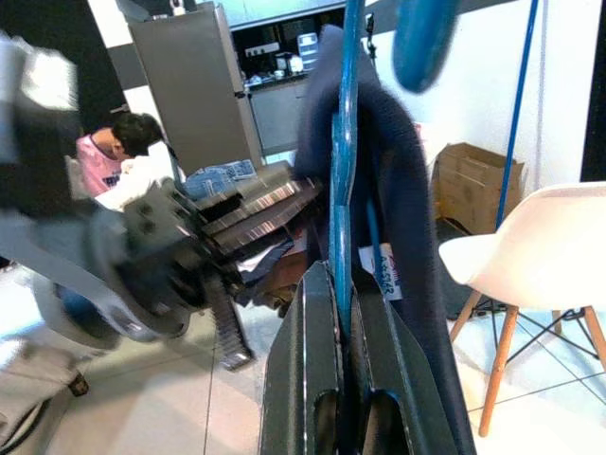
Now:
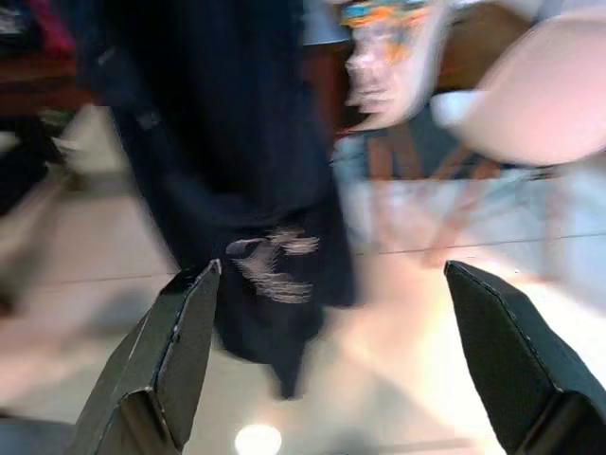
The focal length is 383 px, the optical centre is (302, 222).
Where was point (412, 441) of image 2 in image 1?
out of view
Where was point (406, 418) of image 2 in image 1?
out of view
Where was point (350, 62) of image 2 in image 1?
hidden
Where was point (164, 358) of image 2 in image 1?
on the gripper
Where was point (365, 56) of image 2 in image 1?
hidden
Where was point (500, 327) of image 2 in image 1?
on the gripper
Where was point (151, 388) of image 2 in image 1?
on the gripper
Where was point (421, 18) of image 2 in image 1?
hidden
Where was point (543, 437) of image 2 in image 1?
on the gripper
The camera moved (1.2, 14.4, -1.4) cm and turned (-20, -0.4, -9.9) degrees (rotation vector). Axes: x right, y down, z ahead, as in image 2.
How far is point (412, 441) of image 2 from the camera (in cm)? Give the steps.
Match in image 1: out of view, so can't triangulate
Estimated depth ≈ 79.7 cm
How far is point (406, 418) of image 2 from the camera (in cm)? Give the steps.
Match in image 1: out of view, so can't triangulate
Estimated depth ≈ 82.5 cm
